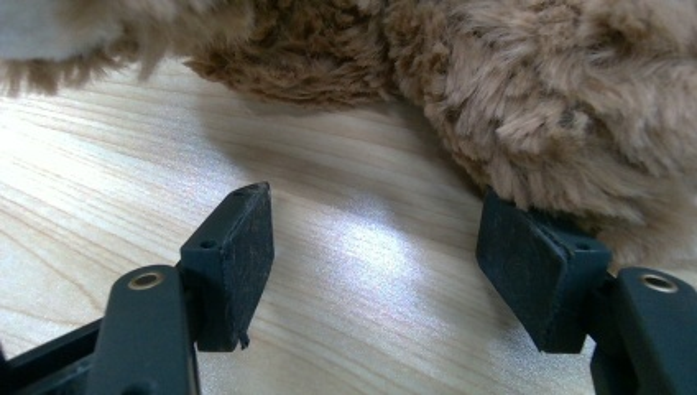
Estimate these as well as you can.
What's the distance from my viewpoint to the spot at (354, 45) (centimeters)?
9.5 centimeters
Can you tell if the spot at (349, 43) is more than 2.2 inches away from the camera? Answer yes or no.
yes
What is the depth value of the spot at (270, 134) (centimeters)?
12.7 centimeters
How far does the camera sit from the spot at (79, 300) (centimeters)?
9.9 centimeters
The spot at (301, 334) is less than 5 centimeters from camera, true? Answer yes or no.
no
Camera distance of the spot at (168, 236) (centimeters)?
10.8 centimeters
